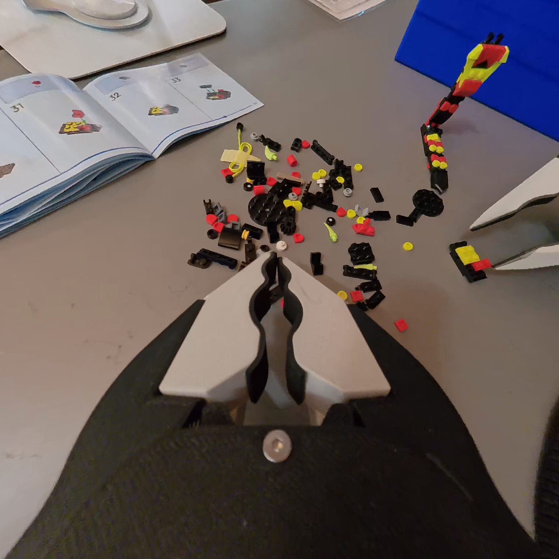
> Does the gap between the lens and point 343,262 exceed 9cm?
Yes
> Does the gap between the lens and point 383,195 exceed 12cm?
Yes
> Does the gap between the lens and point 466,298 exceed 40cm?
No
